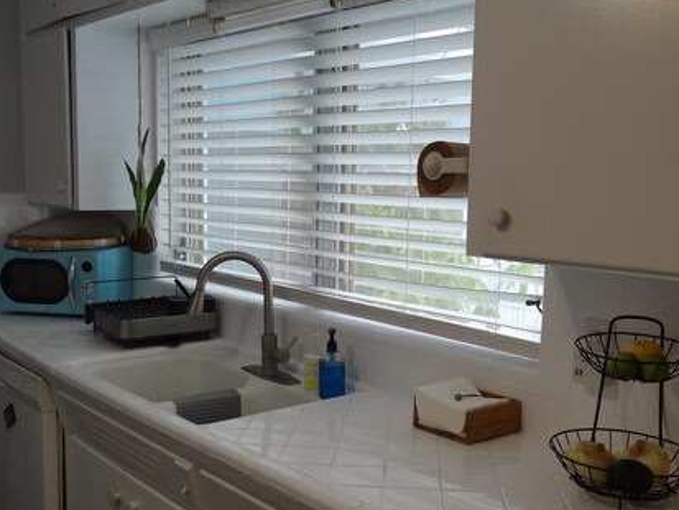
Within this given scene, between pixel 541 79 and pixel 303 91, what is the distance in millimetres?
1283

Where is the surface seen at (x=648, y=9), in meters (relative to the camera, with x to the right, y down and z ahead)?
(0.46, -0.36, 1.21)

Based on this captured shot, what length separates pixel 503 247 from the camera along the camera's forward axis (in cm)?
144

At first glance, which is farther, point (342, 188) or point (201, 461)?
point (342, 188)

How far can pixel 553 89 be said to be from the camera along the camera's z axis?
134 centimetres

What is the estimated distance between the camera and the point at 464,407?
166cm

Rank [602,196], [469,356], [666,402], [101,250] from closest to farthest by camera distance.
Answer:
[602,196], [666,402], [469,356], [101,250]

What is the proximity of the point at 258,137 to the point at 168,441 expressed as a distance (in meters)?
1.23

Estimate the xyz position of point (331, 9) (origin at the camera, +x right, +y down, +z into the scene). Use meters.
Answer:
(-0.02, -0.66, 2.19)

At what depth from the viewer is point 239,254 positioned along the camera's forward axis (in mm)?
2335

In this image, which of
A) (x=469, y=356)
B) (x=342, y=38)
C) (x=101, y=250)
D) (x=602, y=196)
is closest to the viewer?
(x=602, y=196)

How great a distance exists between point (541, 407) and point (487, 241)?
1.53ft

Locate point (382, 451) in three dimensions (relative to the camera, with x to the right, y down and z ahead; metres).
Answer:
(0.09, 0.39, 1.61)

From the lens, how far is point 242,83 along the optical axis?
280 centimetres

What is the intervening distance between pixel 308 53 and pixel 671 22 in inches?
57.3

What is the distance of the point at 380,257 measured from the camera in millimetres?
2274

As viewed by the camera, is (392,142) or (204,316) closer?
(392,142)

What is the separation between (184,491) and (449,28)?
4.16 ft

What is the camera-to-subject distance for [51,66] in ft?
10.3

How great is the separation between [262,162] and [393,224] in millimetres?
711

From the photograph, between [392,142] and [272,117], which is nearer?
[392,142]

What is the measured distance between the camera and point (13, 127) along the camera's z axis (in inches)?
132

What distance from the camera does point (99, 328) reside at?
2.67 m
